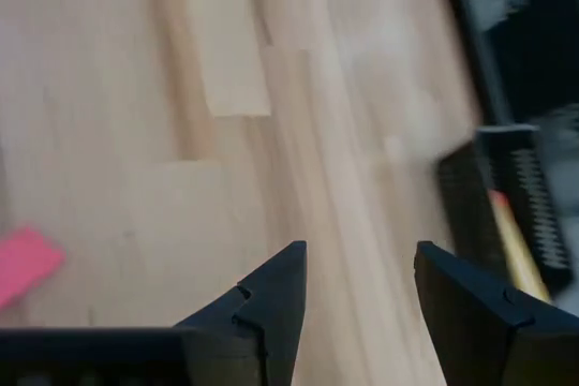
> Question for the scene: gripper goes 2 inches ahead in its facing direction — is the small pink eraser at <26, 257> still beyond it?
no
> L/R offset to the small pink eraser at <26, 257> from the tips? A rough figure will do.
Roughly 5 inches to the left.
